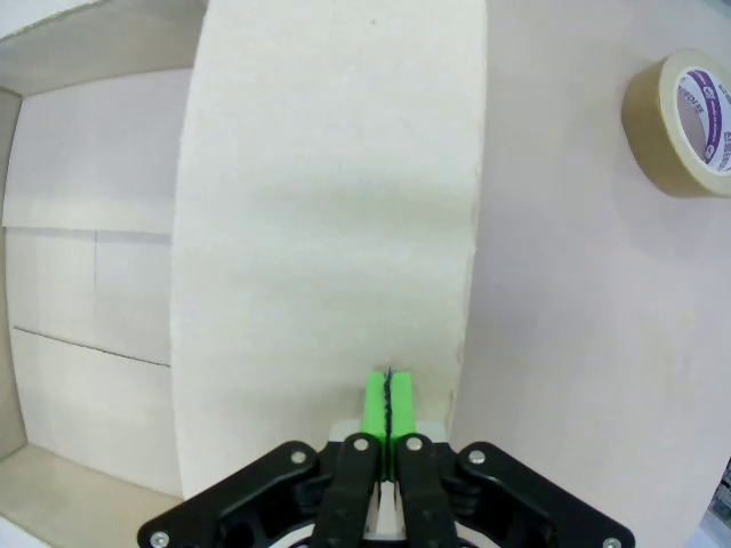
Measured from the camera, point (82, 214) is 11 inches away.
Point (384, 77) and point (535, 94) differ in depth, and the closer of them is point (384, 77).
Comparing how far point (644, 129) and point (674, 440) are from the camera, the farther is point (674, 440).
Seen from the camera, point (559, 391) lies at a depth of 11 inches.
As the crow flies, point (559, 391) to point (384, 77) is 10 inches.
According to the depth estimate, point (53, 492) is 11 inches from the camera.
